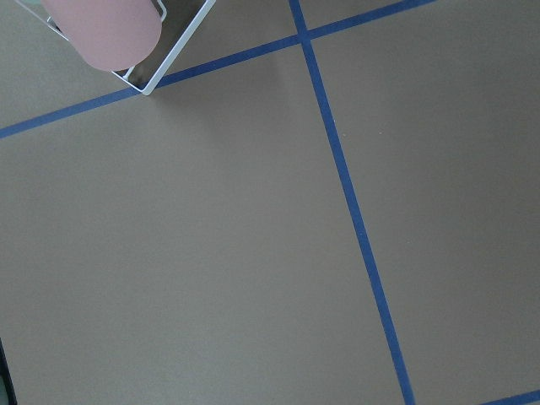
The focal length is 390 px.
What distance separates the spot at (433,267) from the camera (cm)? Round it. about 38 cm
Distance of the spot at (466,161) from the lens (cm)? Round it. about 38 cm
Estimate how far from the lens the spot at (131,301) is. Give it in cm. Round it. about 41 cm
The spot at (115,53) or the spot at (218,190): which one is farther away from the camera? the spot at (218,190)
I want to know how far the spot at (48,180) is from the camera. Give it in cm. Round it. about 41 cm
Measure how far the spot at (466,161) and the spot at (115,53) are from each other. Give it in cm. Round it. about 34 cm
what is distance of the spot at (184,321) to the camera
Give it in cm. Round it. about 40 cm
